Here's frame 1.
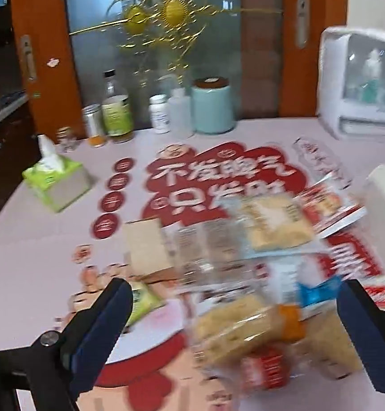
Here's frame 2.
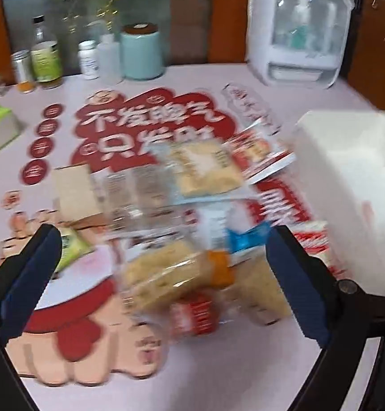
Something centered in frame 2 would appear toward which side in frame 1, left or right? right
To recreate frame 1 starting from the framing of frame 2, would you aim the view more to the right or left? left
